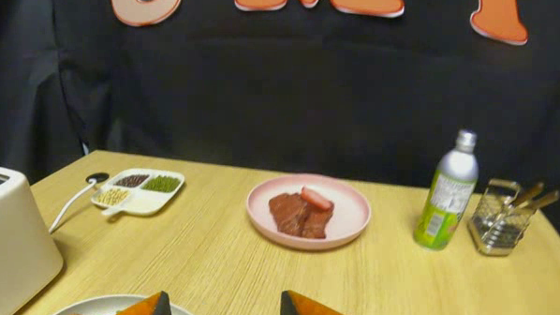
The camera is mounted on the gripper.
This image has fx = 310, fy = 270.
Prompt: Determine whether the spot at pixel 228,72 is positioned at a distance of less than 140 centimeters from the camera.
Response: Yes

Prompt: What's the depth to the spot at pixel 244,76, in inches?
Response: 27.4 inches

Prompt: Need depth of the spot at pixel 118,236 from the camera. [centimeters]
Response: 41.2 centimeters

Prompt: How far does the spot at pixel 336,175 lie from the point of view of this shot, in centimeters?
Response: 72.1 centimeters

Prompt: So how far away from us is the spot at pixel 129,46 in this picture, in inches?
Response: 30.0 inches

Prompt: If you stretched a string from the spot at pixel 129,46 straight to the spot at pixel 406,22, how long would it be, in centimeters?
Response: 73.0 centimeters

